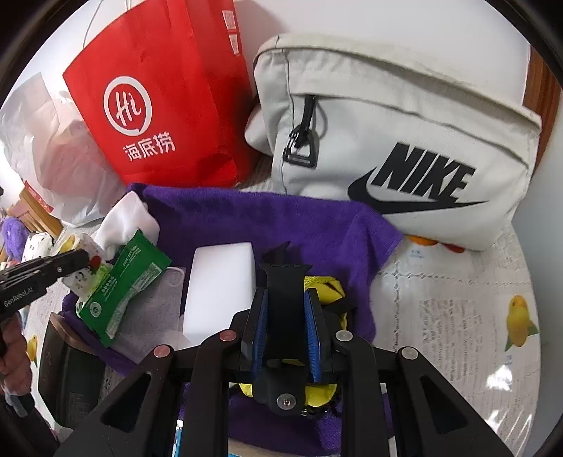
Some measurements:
1. The surface at (170, 309) is how far from the camera? Reply in plain English.
That's 0.176 m.
2. I'd like the distance from the camera to the surface at (171, 342). Reply in plain English.
Looks like 0.160 m.
3. Which is further off, the surface at (299, 211) or the surface at (215, 223)? Reply in plain English.
the surface at (215, 223)
4. how far away is the surface at (145, 227) from the camera in this shot
Reply in plain English.
It's about 0.206 m away.
